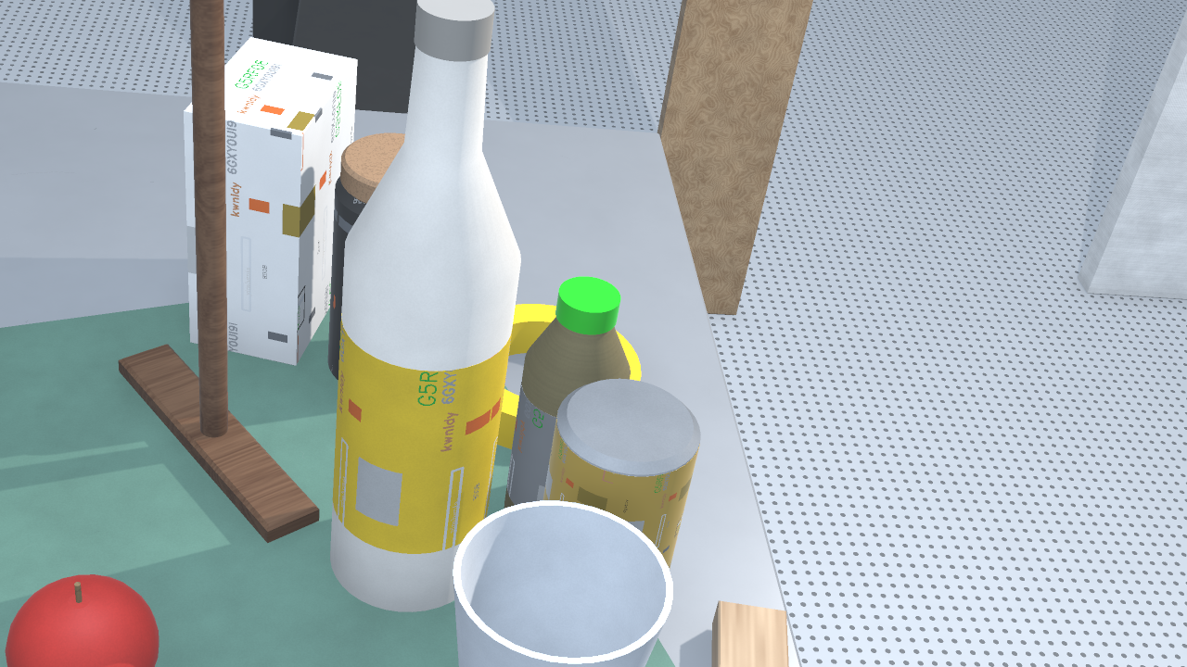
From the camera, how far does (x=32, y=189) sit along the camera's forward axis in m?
0.960

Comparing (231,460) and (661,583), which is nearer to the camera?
(661,583)

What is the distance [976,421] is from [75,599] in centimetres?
190.9

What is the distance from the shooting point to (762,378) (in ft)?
7.697

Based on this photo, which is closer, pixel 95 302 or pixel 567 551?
pixel 567 551

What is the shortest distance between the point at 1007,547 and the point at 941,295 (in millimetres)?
638

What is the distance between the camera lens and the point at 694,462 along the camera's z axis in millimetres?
658

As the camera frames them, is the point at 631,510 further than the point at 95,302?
No

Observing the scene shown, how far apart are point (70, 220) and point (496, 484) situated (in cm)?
35.3

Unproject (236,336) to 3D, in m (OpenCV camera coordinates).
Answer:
(-0.206, 0.002, 0.843)

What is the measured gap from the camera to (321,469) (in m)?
0.783

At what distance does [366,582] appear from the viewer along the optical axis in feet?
2.306

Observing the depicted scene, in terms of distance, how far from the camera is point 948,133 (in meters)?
3.145

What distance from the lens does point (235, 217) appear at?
31.32 inches

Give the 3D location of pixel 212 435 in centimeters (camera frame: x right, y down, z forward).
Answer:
(-20.1, 5.4, 77.2)

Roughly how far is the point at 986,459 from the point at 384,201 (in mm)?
1813

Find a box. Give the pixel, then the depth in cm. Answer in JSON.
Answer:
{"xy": [277, 193], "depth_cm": 78.2}

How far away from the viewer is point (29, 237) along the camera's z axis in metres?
0.916
